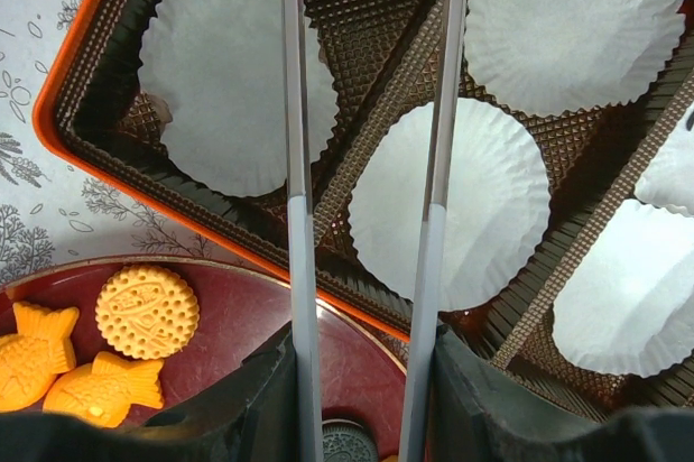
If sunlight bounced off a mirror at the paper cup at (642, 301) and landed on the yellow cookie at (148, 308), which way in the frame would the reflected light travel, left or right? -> left
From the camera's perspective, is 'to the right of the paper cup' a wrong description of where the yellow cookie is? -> yes
